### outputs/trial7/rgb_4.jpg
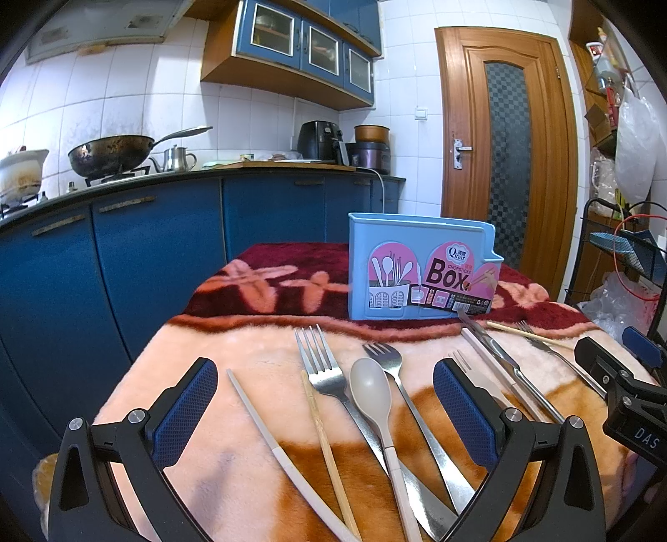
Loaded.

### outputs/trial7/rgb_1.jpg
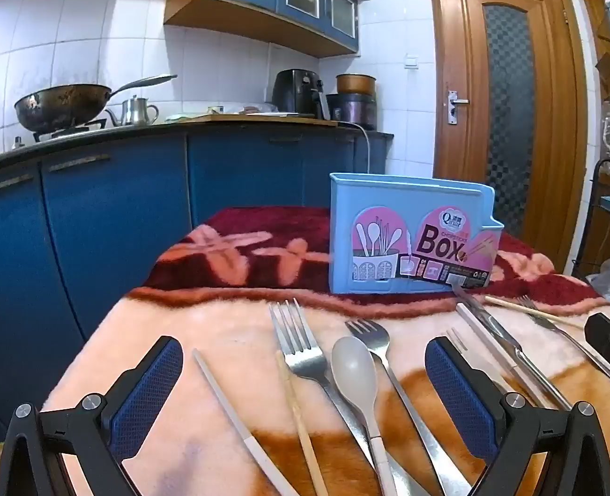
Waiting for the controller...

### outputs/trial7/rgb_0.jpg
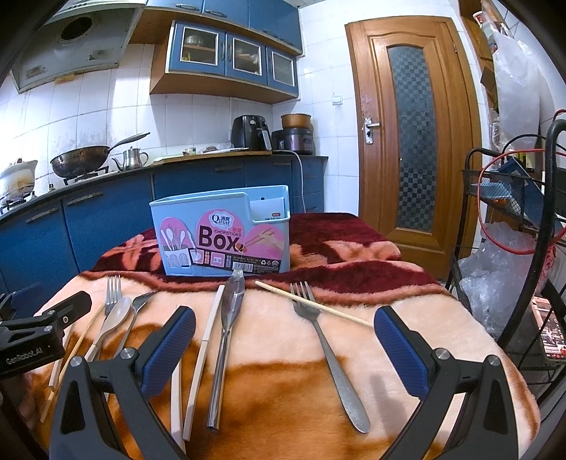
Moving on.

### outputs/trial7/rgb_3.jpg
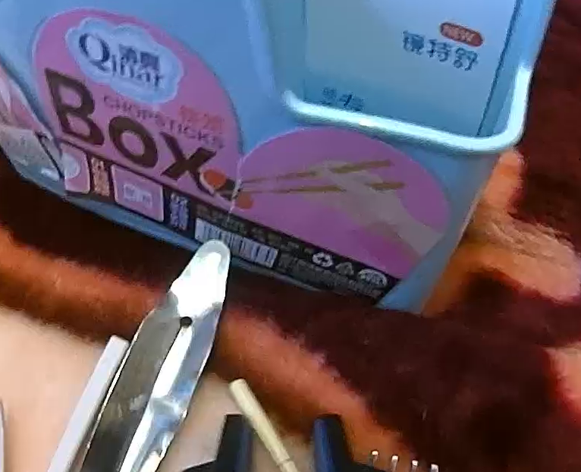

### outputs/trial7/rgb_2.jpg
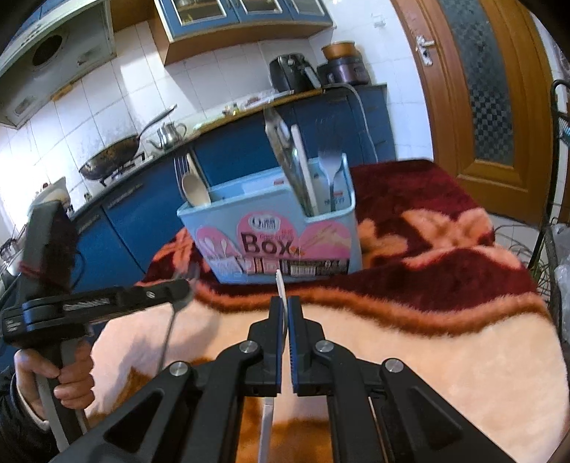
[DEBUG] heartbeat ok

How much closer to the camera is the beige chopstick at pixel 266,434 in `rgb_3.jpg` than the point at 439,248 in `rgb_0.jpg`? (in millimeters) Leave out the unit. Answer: 1041
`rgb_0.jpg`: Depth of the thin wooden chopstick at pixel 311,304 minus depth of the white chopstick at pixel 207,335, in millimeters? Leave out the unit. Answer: 41
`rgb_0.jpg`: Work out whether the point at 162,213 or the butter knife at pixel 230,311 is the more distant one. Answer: point at 162,213
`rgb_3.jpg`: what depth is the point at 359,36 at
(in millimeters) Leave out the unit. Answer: 129
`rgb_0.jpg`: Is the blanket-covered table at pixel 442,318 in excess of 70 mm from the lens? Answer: Yes.
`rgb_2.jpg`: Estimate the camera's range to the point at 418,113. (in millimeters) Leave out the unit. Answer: 1083
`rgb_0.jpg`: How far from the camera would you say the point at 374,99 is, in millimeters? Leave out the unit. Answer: 1074
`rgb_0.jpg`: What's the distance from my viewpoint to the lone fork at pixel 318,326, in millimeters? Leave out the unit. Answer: 178
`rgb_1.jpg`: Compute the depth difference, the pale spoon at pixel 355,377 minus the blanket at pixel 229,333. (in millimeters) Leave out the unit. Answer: -46
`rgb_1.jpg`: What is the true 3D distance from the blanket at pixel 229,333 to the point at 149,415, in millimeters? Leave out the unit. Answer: 135
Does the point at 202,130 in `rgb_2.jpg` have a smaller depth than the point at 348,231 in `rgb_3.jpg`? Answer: No.
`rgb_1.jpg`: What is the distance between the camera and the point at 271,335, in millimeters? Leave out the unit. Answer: 207
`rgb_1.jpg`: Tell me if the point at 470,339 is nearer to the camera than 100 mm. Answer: No.
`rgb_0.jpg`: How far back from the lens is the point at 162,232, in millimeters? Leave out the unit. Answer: 262
